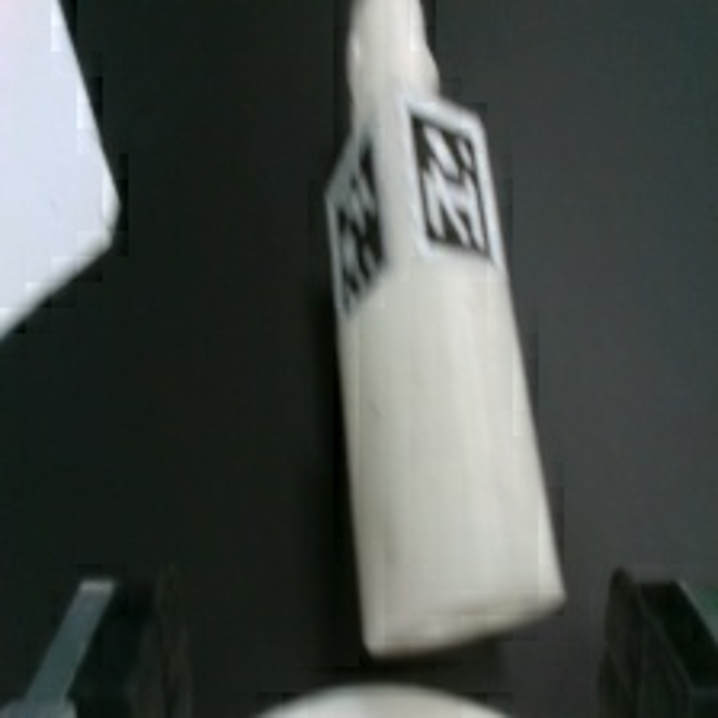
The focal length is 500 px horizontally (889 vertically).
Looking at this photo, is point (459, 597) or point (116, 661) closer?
point (116, 661)

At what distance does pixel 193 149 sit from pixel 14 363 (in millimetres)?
61

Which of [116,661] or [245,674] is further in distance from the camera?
[245,674]

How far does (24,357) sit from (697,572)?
0.187 m

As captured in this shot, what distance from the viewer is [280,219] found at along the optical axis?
155mm

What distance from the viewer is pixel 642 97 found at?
0.166 m

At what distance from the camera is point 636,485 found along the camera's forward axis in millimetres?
138

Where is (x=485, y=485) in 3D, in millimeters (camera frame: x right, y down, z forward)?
(23, 14, 95)

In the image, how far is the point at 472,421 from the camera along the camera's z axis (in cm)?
9.7

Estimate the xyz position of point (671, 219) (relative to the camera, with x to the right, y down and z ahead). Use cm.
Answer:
(9.4, -2.3, 15.6)

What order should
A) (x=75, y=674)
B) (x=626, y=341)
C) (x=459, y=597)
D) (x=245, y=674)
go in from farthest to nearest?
(x=626, y=341), (x=245, y=674), (x=459, y=597), (x=75, y=674)

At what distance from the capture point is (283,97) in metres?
0.164

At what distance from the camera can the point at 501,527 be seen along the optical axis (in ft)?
0.307

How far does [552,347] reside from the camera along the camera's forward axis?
147mm

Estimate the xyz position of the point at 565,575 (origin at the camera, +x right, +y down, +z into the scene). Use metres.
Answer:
(0.053, 0.033, 0.133)

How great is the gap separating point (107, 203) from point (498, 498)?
0.414 feet

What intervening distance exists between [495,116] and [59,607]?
148mm

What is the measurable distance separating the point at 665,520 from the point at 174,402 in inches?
5.31

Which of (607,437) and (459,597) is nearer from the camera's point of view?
(459,597)

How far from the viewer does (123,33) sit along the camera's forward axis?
6.64 inches

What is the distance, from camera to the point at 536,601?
0.096 metres

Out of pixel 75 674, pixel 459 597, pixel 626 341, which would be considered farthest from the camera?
pixel 626 341

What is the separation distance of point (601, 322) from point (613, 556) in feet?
0.126
